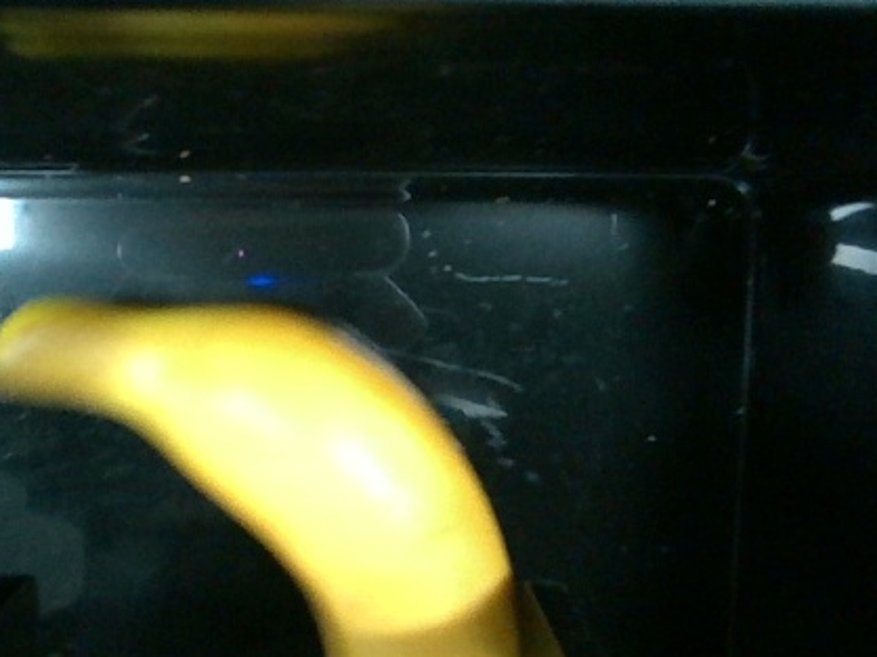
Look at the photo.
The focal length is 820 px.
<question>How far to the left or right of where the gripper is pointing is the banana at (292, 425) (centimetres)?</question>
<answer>0.4 to the right</answer>
